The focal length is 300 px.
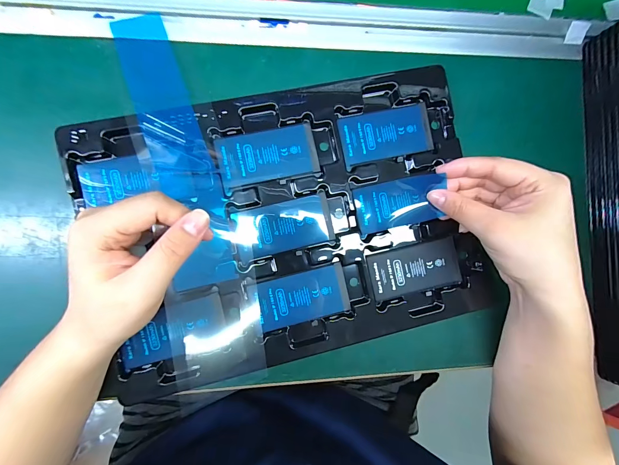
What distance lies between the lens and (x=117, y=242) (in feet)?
0.582

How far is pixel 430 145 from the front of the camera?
0.278m

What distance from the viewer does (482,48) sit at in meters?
0.297

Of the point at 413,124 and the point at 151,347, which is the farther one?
the point at 413,124

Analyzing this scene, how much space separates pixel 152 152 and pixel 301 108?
0.128 m

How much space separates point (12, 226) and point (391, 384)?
42.6 cm

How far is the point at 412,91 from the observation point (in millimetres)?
271

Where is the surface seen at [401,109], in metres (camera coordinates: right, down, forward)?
(0.084, -0.112, 0.276)

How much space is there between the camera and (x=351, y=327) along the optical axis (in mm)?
262

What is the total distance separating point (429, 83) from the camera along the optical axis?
0.273m

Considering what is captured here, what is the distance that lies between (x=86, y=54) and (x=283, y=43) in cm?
16.5

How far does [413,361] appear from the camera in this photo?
0.927 ft

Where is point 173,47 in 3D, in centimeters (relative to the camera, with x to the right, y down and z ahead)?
(-11.4, -15.5, 25.3)

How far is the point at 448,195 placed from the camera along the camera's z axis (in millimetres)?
249

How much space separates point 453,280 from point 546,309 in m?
0.072

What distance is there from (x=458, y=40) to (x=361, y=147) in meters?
0.150

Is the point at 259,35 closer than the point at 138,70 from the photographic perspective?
No

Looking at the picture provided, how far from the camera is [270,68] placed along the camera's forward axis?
265 mm

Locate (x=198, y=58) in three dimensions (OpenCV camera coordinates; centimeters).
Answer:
(-9.4, -14.7, 25.5)

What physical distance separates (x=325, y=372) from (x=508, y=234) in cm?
18.7
